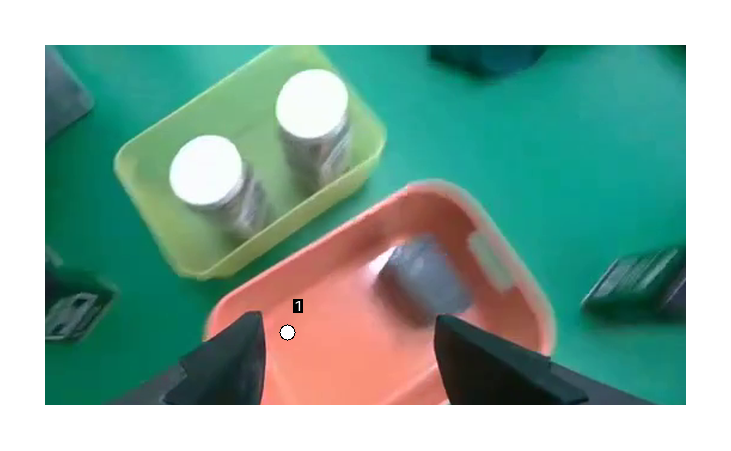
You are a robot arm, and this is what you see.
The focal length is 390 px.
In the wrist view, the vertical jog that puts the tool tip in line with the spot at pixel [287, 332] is 4.7 inches down.
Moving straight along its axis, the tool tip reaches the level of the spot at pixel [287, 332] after 7.7 inches.
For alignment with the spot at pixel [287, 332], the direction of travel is left.
